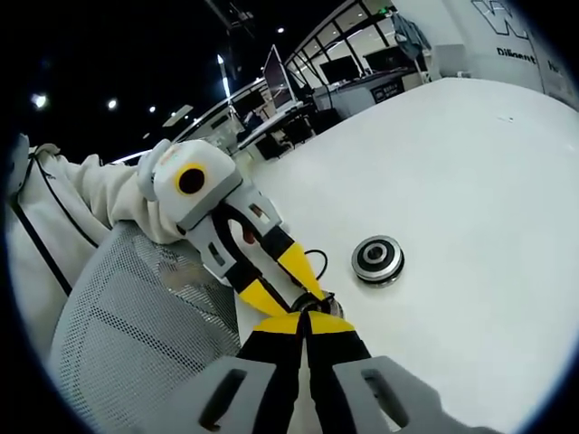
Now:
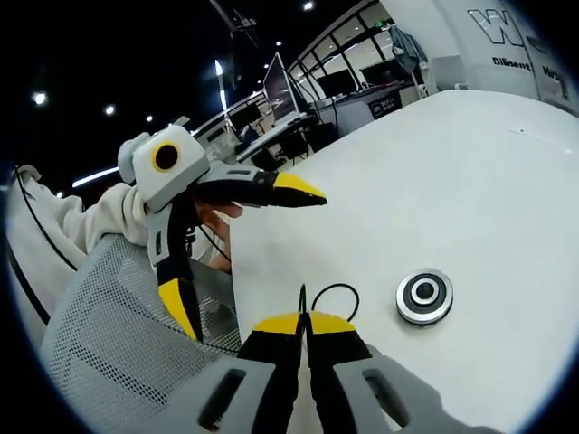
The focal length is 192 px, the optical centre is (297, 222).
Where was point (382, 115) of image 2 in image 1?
[383, 100]
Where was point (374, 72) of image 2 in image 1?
[377, 59]
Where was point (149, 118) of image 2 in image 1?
[152, 109]
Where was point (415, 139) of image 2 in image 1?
[402, 125]
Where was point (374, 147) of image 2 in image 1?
[363, 133]
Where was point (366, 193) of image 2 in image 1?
[348, 175]
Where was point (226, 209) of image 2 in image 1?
moved
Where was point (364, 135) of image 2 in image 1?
[359, 122]
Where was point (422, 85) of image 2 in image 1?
[424, 72]
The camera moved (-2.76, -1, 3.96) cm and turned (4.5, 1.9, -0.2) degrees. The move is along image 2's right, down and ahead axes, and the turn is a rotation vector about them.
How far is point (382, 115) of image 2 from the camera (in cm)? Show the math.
Same point in image 1: (383, 100)
Lens distortion: too large to triangulate
Estimated depth ≈ 170.6 cm
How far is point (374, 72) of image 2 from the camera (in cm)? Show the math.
Same point in image 1: (377, 59)
Lens distortion: too large to triangulate
Estimated depth ≈ 215.7 cm
